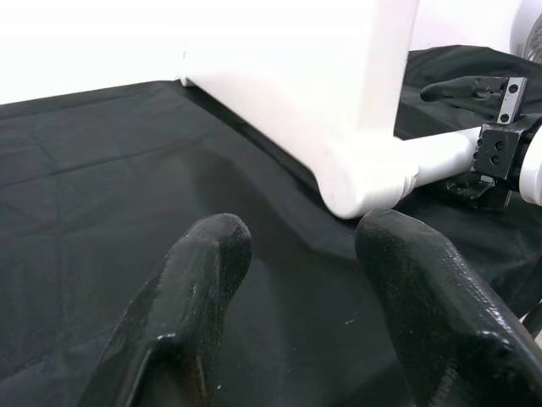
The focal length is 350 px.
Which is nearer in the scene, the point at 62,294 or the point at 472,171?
the point at 62,294

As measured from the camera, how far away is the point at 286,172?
1.108 feet

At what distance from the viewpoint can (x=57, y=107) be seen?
0.51 metres

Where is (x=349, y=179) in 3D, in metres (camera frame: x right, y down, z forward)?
(0.053, -0.017, 0.252)

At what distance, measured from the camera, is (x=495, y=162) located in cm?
27.1

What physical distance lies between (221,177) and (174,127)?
0.503 ft

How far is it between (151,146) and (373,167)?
261mm

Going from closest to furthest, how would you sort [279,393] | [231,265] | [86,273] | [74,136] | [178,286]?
1. [178,286]
2. [231,265]
3. [279,393]
4. [86,273]
5. [74,136]

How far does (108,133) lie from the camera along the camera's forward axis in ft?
1.42

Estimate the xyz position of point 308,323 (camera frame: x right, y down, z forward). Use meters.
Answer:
(0.018, 0.069, 0.198)

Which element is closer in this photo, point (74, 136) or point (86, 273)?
point (86, 273)

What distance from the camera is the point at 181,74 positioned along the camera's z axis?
58.9 centimetres

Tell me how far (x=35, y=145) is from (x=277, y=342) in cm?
38.7

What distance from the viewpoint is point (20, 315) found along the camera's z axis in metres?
0.20

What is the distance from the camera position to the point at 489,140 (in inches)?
10.62

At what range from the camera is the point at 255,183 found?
32.2cm

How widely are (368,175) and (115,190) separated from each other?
0.735 ft

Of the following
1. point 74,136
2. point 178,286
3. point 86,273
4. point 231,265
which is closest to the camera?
point 178,286

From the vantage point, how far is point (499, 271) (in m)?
0.24

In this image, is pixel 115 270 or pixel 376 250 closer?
pixel 376 250

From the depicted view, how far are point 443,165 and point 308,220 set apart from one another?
0.12 meters

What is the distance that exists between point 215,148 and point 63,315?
0.23m

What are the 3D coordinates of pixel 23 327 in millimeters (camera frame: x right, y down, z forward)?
(-142, 70, 195)
